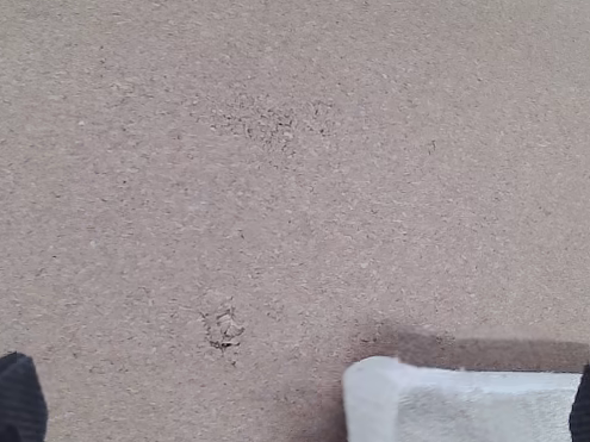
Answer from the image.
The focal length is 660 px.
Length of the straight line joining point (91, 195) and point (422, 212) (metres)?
0.118m
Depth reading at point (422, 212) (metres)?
0.238m
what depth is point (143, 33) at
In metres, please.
0.210m
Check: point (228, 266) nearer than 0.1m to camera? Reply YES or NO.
NO
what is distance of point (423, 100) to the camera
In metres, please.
0.244m
